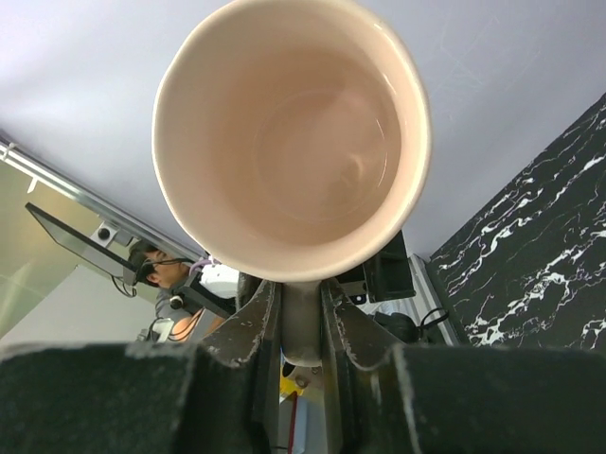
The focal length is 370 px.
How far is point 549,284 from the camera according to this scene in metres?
0.499

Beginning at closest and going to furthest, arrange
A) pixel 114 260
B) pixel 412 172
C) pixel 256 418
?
pixel 256 418
pixel 412 172
pixel 114 260

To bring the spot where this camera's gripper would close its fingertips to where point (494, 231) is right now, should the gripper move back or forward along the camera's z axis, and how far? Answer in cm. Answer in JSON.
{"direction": "forward", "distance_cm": 49.7}

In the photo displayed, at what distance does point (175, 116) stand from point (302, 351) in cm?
8.6

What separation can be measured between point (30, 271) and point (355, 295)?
2732 millimetres

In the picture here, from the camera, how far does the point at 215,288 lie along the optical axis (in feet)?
1.662

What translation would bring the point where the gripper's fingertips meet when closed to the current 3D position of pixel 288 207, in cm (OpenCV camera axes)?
(-0.6, -2.9, 0.2)

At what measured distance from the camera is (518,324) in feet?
1.657

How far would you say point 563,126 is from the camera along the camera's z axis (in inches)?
25.48

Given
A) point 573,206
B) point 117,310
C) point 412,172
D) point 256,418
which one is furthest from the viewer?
point 117,310

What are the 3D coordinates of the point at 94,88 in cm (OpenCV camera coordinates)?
(-38.6, -25.9, 66.6)

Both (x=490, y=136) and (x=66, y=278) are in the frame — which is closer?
(x=490, y=136)

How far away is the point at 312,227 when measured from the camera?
0.478ft

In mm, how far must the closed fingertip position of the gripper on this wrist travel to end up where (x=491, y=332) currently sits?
487

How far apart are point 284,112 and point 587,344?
0.461 m

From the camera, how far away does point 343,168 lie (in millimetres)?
145

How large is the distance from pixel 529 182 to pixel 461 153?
0.128 metres

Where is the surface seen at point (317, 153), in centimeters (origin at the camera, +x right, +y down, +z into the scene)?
(0.4, -3.1, 14.7)

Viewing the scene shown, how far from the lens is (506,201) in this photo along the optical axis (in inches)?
26.07

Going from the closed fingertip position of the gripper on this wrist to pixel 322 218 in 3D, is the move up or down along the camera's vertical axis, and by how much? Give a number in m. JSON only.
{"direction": "up", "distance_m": 0.025}

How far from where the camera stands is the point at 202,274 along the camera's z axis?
0.521m

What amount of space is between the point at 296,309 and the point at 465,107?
65.6cm

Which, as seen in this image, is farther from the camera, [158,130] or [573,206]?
[573,206]

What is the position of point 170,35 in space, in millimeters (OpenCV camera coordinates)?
(-229, -330, 619)

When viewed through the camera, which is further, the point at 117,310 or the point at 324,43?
the point at 117,310

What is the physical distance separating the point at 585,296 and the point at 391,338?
49.4cm

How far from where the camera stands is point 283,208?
0.151 metres
